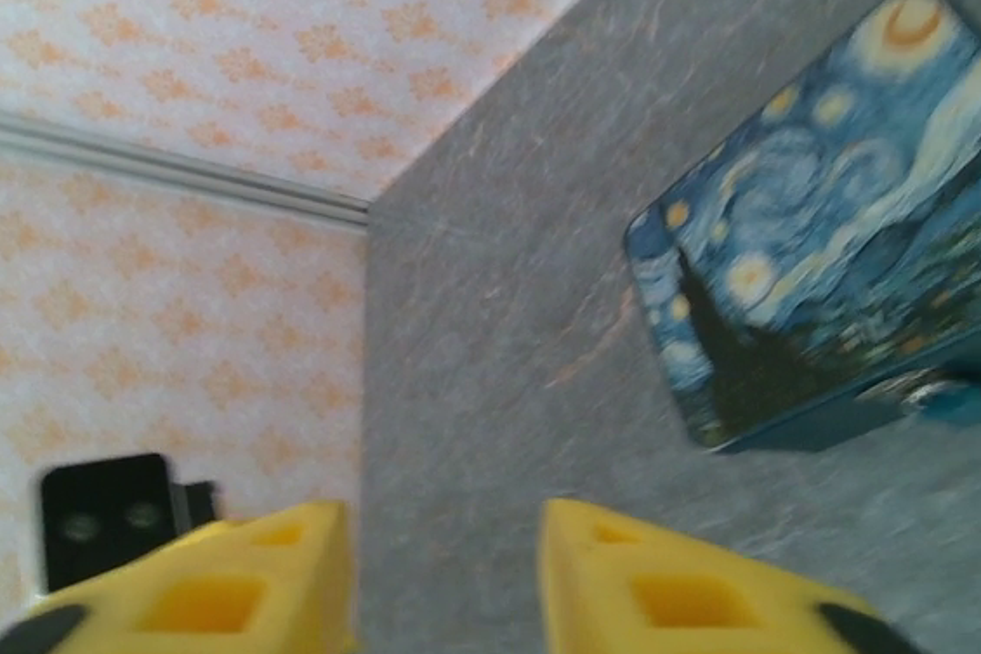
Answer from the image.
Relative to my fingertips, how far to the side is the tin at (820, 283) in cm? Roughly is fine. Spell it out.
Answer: Fifteen centimetres to the right
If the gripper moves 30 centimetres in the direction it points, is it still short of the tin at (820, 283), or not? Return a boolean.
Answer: False
